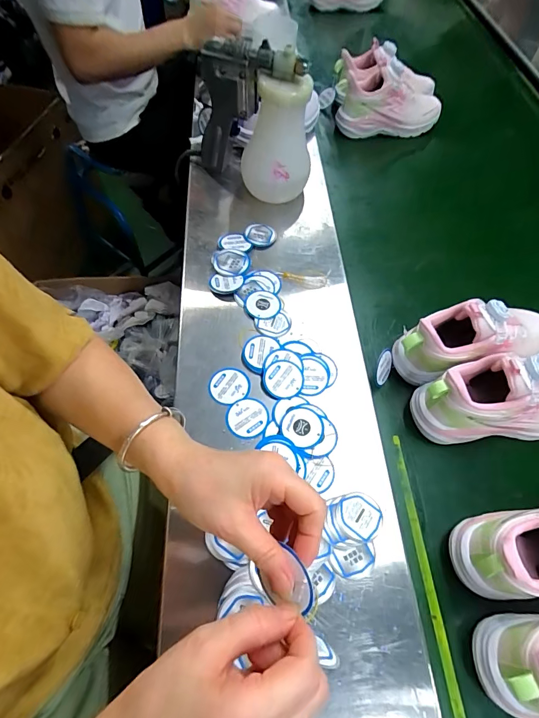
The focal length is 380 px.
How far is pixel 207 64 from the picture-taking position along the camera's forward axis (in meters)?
0.504

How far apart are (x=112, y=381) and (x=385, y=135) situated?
718 mm

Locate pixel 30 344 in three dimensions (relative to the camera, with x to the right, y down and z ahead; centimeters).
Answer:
(-17.3, -1.1, 27.6)

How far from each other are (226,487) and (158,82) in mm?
997

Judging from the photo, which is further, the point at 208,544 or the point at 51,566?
the point at 208,544

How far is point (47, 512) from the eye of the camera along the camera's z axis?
26.5 centimetres

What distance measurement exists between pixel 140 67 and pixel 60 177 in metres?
0.466

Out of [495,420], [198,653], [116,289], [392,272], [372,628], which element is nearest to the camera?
[198,653]

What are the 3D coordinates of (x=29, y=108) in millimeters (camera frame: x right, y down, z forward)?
(-690, -722, 1099)

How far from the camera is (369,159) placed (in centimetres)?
73.3

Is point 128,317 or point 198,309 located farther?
point 128,317

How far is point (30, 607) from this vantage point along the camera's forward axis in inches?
10.69

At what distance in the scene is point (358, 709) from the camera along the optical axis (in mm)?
320

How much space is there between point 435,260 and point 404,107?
0.310 metres

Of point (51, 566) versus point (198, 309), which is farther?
point (198, 309)

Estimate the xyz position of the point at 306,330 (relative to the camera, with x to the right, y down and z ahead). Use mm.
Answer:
(49, -38, 509)

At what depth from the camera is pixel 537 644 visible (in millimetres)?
303

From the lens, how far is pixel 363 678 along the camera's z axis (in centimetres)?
32.8

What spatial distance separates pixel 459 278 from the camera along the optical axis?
606 mm

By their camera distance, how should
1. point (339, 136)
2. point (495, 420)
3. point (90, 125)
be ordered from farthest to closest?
1. point (90, 125)
2. point (339, 136)
3. point (495, 420)

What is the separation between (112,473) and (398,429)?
0.356m

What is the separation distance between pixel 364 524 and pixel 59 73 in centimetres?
108.4

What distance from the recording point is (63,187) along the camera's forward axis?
1.160 metres
